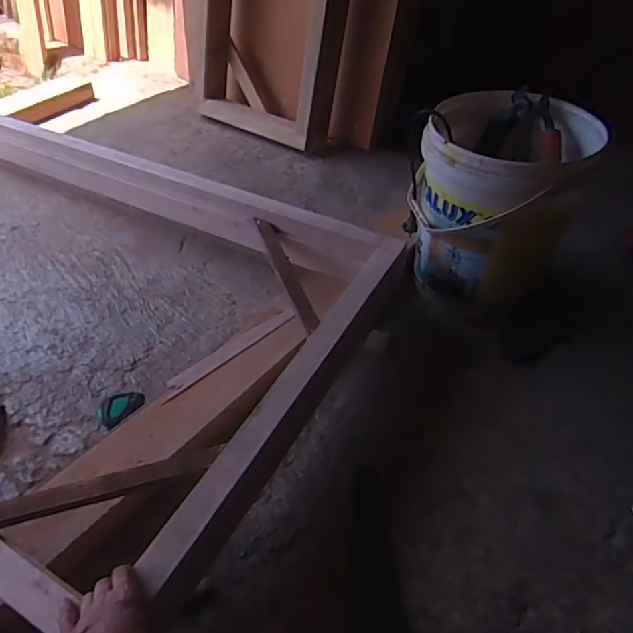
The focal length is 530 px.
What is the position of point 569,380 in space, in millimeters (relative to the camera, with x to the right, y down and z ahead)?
(454, 116, 977)

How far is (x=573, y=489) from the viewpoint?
2.810 ft

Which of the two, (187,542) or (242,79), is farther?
(242,79)

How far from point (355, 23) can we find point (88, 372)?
1147 millimetres

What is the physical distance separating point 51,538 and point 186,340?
1.486ft

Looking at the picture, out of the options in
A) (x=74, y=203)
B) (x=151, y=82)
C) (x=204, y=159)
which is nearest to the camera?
(x=74, y=203)

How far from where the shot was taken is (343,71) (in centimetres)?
153.8

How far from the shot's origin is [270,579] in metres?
0.76

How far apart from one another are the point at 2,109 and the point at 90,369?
1.20m

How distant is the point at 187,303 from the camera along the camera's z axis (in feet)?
3.79

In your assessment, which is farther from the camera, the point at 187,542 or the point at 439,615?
the point at 439,615

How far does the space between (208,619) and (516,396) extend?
2.172ft

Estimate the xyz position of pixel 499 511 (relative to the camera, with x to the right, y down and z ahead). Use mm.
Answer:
(280, 300, 823)

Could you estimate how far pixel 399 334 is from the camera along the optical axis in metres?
1.05

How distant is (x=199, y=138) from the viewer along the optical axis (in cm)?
171.9

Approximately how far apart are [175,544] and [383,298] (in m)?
0.62

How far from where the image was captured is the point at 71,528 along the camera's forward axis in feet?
2.44

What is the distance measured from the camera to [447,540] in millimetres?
805

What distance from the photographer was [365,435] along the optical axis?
0.91 metres

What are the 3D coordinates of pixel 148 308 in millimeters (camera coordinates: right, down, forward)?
(-369, -17, 1143)

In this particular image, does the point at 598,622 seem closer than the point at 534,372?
Yes

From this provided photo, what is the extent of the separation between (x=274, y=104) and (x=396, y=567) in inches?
59.84

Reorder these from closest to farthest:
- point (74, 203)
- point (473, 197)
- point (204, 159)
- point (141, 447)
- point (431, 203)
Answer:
point (141, 447)
point (473, 197)
point (431, 203)
point (74, 203)
point (204, 159)
